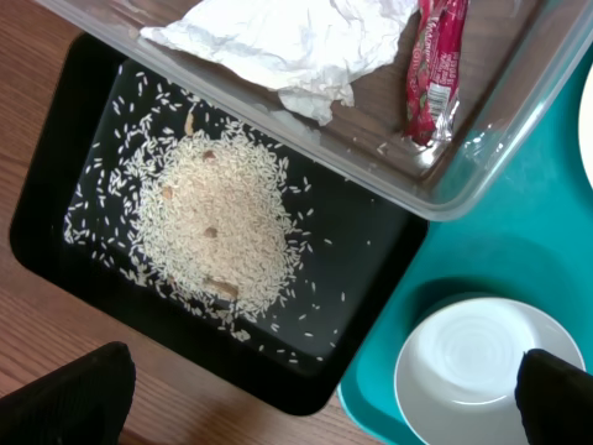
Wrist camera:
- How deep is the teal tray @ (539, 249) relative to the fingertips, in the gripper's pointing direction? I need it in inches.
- Roughly 7.1 inches.
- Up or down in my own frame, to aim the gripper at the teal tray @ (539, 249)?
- Move down.
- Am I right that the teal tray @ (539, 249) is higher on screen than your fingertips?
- Yes.
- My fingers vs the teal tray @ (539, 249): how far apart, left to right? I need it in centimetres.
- Estimate: 15.2 centimetres right.
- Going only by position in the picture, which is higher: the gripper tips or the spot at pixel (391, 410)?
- The gripper tips are higher in the picture.
